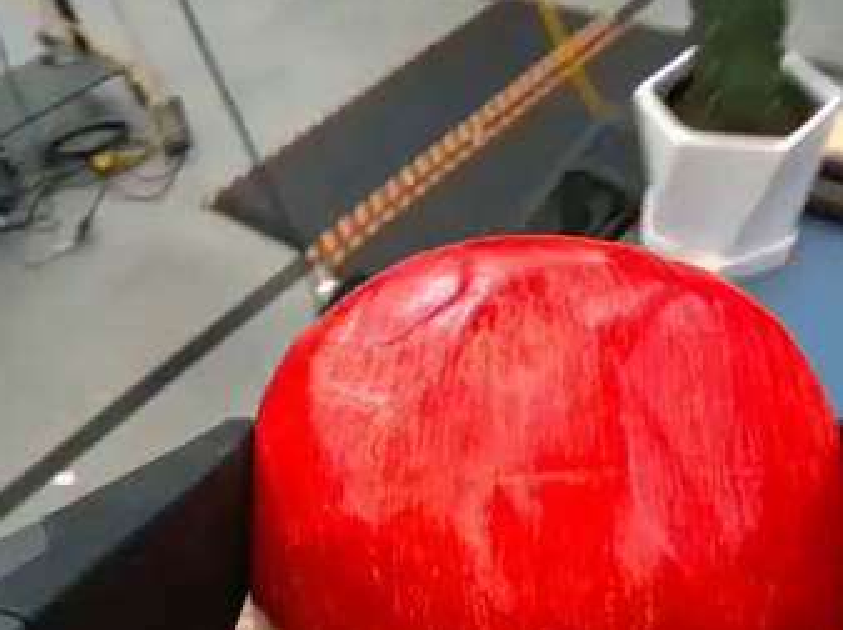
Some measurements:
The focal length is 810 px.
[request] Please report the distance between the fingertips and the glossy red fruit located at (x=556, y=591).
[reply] Distance is 3.3 centimetres.
